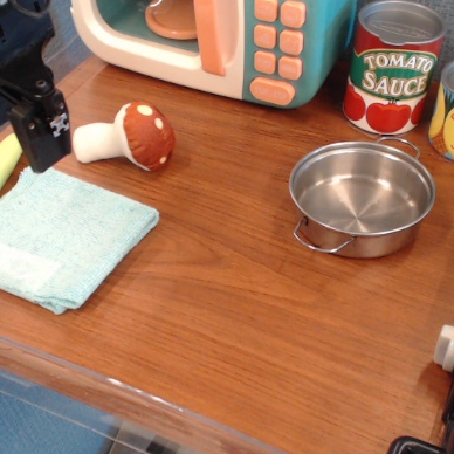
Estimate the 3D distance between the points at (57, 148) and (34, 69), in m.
0.056
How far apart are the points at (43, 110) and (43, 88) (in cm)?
1.4
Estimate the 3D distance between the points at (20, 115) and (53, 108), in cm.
1.7
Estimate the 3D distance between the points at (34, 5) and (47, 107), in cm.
5.4
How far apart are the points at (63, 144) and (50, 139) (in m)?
0.011
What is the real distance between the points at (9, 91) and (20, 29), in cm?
3.5
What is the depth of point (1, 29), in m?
0.367
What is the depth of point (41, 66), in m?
0.377
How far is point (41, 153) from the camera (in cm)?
40.2
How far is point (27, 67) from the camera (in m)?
0.376
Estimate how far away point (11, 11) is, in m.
0.366
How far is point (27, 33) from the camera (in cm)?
38.1
